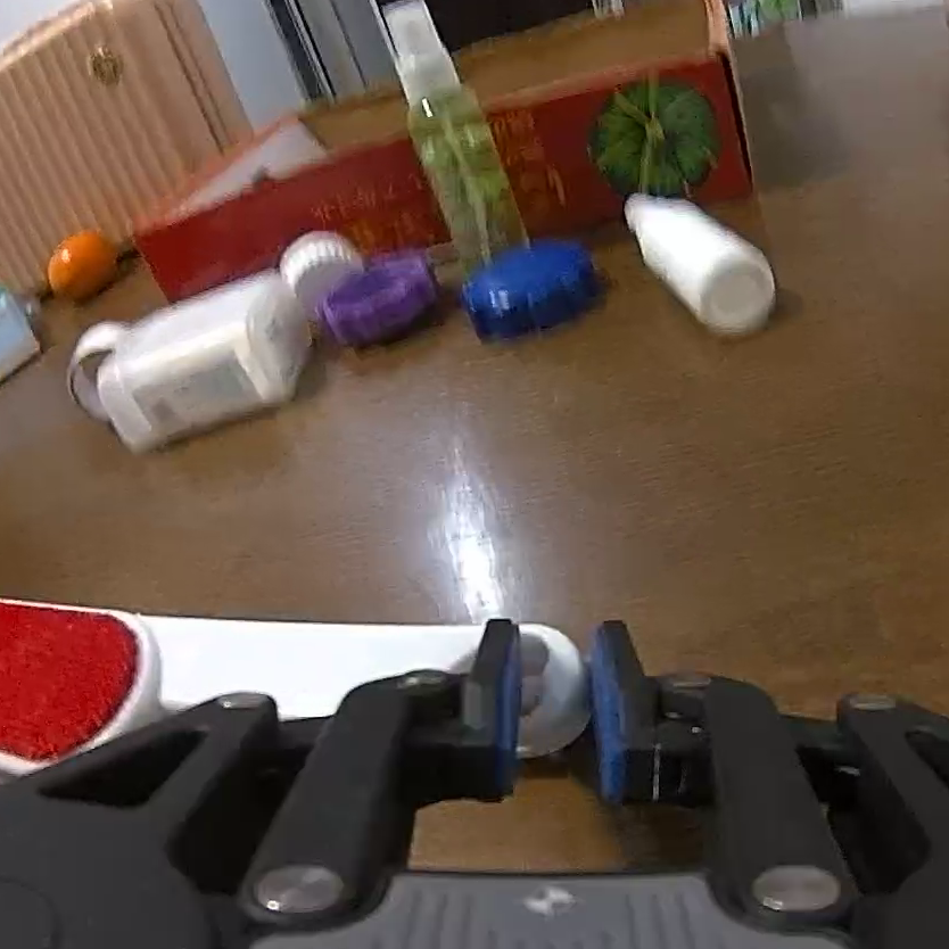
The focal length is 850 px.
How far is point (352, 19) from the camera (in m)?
4.202
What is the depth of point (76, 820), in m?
0.063
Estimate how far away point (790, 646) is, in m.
0.172
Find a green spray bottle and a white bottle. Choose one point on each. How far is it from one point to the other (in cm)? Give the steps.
Green spray bottle: pixel (454, 145), depth ≈ 33.6 cm
White bottle: pixel (699, 264), depth ≈ 27.2 cm
Difference in the image plane ≈ 11.0 cm
Depth difference = 33.6 - 27.2 = 6.4 cm
Total distance = √(difference in the image plane² + depth difference²) = √(11.0² + 6.4²) = 12.7 cm
